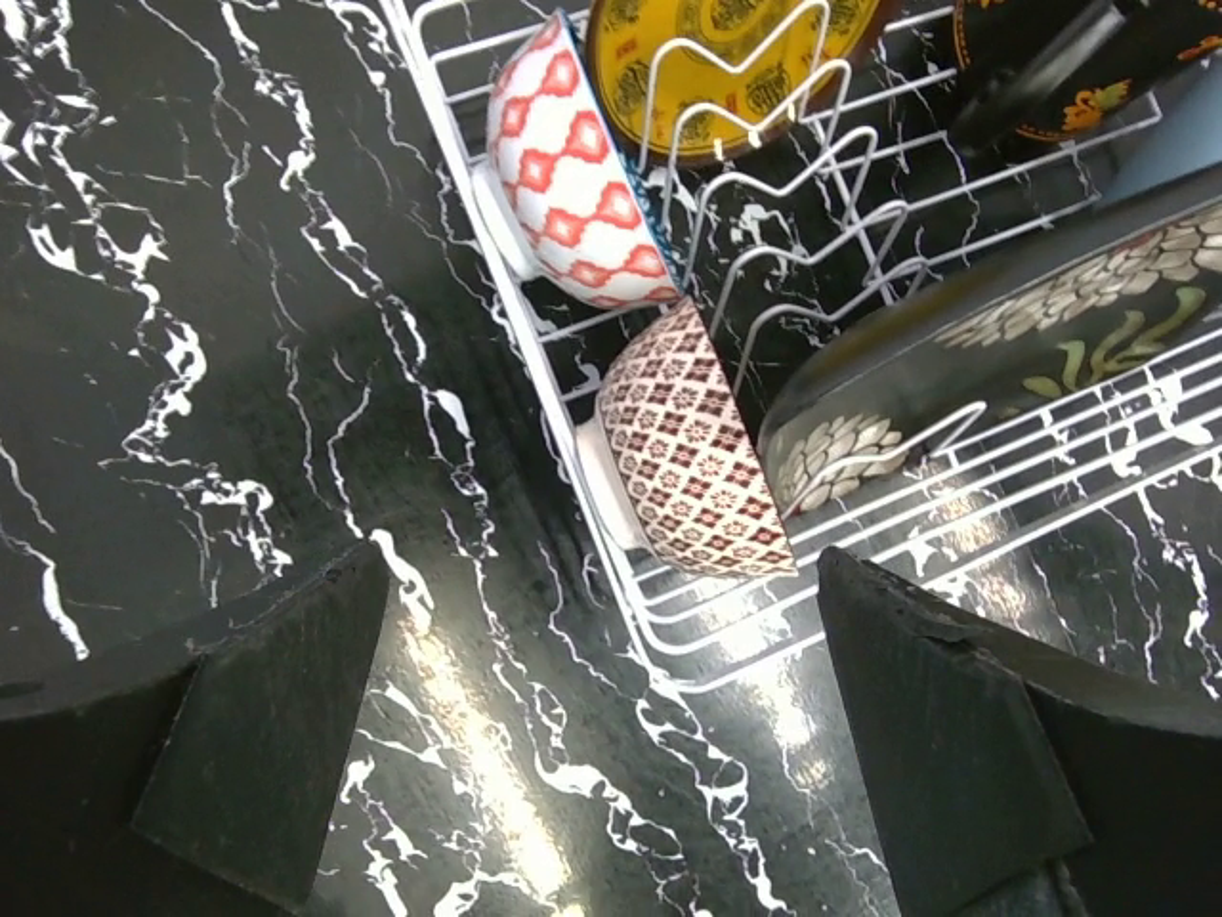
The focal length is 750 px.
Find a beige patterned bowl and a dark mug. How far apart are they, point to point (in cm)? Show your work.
Beige patterned bowl: at (663, 449), depth ≈ 25.3 cm
Dark mug: at (1051, 67), depth ≈ 29.6 cm
Difference in the image plane ≈ 22.2 cm
Depth difference = 29.6 − 25.3 = 4.3 cm
Distance = √(difference in the image plane² + depth difference²) = √(22.2² + 4.3²) = 22.6 cm
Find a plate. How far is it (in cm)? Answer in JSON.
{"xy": [631, 29], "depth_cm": 29.8}
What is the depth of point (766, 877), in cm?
37.6
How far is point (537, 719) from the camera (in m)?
0.362
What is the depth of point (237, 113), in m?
0.352
